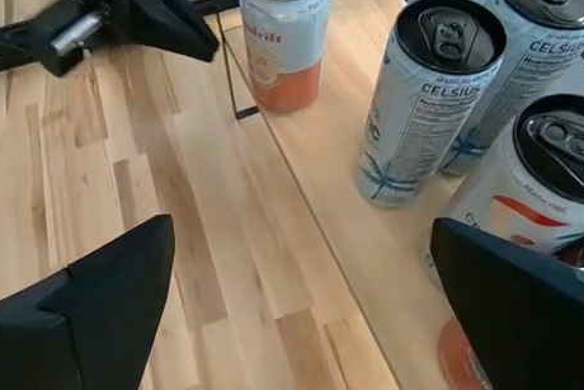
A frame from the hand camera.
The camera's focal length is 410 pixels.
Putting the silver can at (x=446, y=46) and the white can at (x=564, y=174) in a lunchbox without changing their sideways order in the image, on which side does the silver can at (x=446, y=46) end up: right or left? left
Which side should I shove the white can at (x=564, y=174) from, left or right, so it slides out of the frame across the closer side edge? left
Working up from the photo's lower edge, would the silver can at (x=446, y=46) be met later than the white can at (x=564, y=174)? yes
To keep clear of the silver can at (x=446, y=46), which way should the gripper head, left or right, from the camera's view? left
